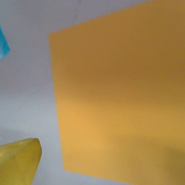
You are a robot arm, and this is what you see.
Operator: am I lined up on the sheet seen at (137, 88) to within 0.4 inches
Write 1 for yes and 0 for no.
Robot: 0
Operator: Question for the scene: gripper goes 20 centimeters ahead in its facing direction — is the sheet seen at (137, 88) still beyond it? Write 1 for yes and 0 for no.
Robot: 0
